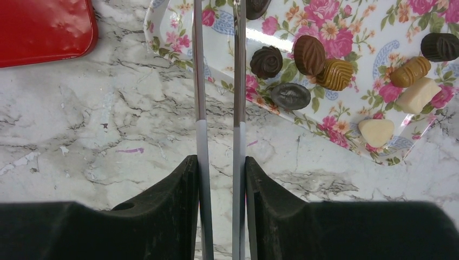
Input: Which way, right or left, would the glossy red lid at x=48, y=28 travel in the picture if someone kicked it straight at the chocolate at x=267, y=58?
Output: right
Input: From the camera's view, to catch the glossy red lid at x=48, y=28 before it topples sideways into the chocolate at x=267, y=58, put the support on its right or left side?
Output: right
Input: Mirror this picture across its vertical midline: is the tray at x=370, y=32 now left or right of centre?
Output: left
